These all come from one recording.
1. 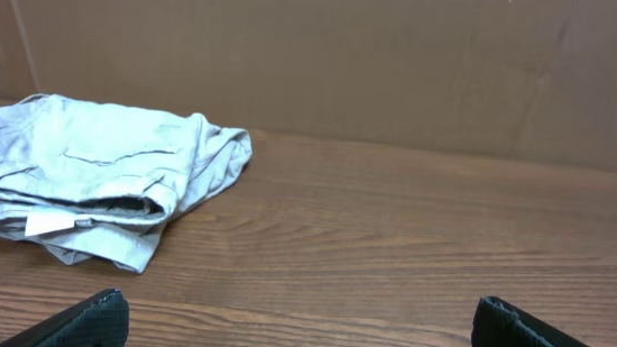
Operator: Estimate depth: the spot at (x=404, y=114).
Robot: 24.2 inches
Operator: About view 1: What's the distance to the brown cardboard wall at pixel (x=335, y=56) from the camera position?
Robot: 22.3 inches
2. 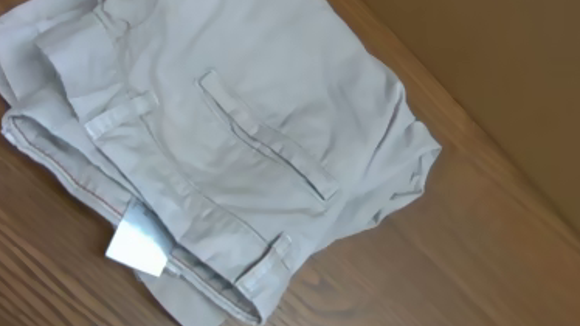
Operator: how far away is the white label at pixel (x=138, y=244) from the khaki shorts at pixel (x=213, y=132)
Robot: 3.9 inches
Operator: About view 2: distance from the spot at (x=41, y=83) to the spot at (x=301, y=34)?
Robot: 7.8 inches
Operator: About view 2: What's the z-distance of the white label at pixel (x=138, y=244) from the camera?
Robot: 13.2 inches
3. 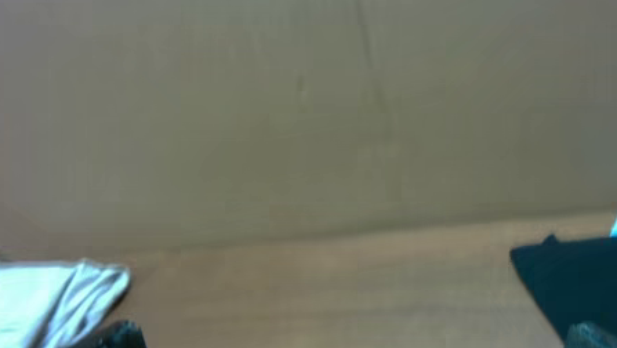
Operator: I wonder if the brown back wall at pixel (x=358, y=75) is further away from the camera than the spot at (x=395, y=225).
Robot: No
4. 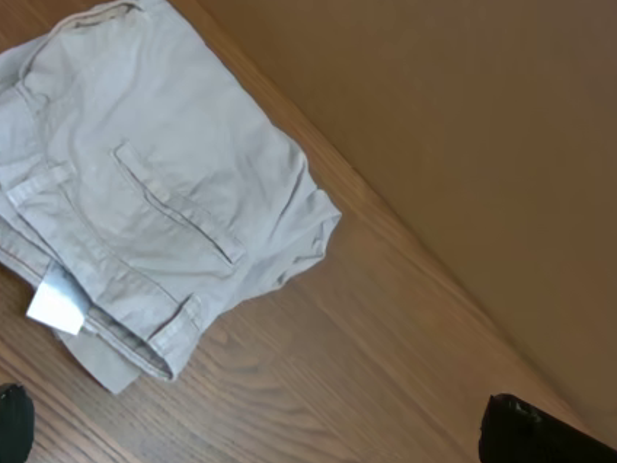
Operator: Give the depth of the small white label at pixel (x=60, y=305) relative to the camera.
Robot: 12.0 inches
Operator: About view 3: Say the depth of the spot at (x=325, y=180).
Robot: 27.0 inches
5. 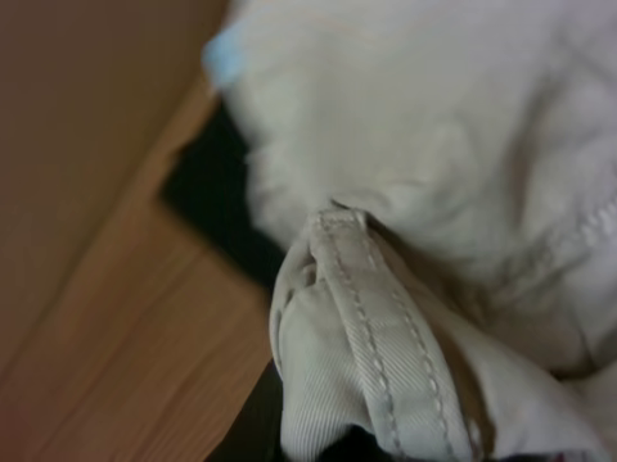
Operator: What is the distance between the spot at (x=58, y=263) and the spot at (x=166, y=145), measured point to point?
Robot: 10.2 inches
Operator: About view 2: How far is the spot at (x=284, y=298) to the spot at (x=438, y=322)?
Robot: 6.0 inches
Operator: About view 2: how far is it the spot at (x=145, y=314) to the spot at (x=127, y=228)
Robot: 2.8 inches
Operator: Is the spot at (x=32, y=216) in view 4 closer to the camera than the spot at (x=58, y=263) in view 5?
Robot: Yes
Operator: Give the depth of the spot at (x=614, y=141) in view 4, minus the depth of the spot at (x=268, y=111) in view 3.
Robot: -9.5 inches
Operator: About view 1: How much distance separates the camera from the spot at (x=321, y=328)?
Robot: 11.4 inches
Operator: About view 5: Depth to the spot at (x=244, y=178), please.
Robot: 15.1 inches
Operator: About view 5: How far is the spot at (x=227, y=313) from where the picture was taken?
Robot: 14.9 inches
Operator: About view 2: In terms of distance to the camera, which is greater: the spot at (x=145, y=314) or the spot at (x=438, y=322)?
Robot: The spot at (x=438, y=322)
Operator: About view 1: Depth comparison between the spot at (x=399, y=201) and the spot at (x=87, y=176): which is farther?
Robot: The spot at (x=399, y=201)
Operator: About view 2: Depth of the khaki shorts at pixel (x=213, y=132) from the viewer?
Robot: 15.2 inches
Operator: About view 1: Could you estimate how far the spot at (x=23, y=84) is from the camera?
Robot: 23.1 inches
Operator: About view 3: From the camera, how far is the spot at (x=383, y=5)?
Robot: 21.0 inches
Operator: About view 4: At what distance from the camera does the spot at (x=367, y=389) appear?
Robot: 19.0 inches
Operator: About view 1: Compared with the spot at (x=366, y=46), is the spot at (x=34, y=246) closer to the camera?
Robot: Yes
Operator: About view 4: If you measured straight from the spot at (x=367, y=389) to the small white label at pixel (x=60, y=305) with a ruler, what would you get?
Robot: 12.2 inches
